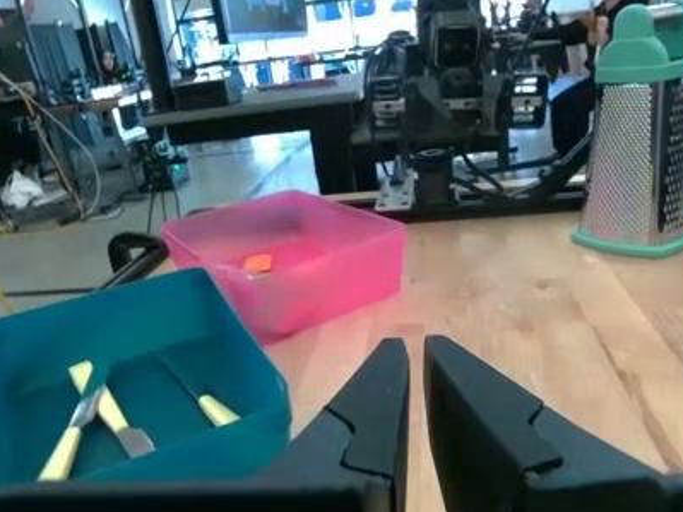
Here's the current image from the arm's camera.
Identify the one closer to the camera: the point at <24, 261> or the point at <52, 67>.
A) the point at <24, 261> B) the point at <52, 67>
A)
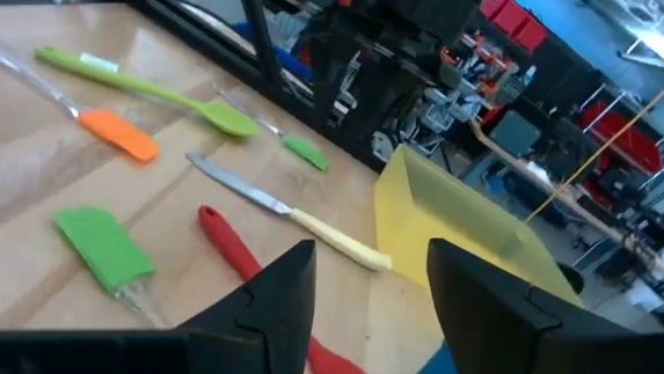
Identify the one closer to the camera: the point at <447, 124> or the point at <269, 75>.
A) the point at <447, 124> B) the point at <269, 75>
B)
